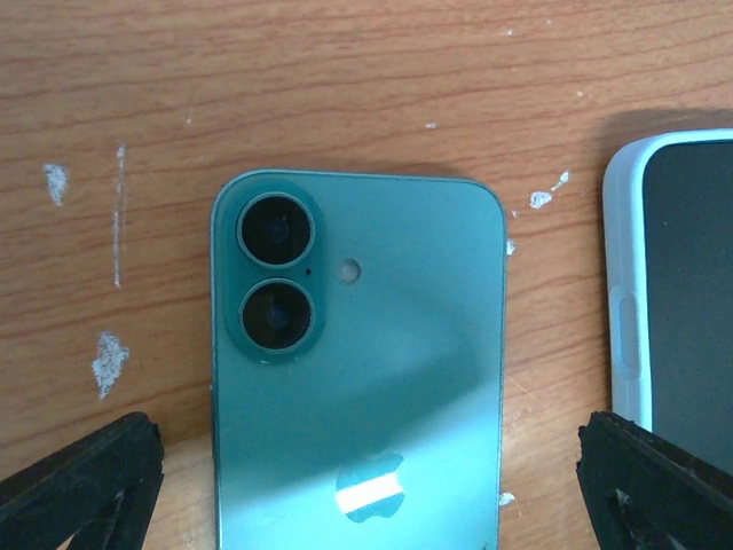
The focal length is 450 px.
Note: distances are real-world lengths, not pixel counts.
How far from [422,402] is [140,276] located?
0.070 m

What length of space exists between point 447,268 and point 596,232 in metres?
0.053

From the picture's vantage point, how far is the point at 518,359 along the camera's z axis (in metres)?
0.124

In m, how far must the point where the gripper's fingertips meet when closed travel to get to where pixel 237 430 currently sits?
0.028

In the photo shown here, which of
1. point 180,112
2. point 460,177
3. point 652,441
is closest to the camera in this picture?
point 652,441

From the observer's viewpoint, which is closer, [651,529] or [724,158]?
[651,529]

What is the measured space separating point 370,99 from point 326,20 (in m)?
0.020

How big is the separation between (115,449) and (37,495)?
0.017 meters

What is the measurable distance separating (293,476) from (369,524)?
2.3cm

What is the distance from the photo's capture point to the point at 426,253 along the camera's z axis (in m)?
0.106

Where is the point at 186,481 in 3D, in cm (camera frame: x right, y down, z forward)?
(-4.0, 4.6, 10.0)

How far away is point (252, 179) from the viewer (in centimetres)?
9.3

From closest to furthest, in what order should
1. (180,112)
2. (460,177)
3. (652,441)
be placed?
1. (652,441)
2. (180,112)
3. (460,177)

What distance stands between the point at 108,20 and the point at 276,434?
0.306 feet

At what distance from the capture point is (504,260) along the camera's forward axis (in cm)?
11.2

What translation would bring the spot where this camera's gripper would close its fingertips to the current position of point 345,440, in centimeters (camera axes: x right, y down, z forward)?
(-0.5, 0.3, 0.8)

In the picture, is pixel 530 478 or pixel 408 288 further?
pixel 530 478

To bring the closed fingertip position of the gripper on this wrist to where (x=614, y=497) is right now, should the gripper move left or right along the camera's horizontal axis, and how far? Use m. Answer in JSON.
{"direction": "right", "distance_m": 0.045}

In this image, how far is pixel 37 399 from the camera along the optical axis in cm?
9.1

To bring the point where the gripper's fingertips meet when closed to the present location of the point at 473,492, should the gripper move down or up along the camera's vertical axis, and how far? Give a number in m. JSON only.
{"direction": "down", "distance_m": 0.020}

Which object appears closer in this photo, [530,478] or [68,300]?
[68,300]

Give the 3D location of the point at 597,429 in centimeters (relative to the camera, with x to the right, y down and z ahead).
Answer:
(4.5, 3.0, 8.6)

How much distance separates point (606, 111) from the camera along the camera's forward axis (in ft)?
0.418

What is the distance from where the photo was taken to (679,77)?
0.134 metres

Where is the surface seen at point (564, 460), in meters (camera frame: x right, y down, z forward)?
(0.059, 0.054, 0.131)

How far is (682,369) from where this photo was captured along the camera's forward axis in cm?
12.5

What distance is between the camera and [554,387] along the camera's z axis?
0.128 m
